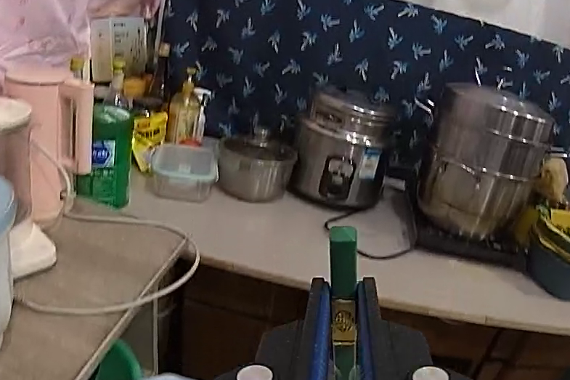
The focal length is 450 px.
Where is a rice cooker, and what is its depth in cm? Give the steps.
Pixel: (347, 156)
Edges: (329, 207), (353, 93)
Size in the image = sqrt((353 - 329)^2 + (207 - 93)^2) = 116 px
Actual size ≈ 27.2 cm
Depth = focal length * actual size / size in the image = 450 * 27.2 / 116 = 105.5 cm
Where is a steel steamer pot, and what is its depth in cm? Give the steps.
Pixel: (489, 160)
Edges: (455, 237), (505, 92)
Size in the image = sqrt((505 - 455)^2 + (237 - 92)^2) = 153 px
Actual size ≈ 34.2 cm
Depth = focal length * actual size / size in the image = 450 * 34.2 / 153 = 100.6 cm
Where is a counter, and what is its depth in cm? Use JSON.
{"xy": [271, 246], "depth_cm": 84.1}
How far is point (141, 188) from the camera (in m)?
0.921
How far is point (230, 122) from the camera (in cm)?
133.1
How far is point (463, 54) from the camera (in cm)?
119.4
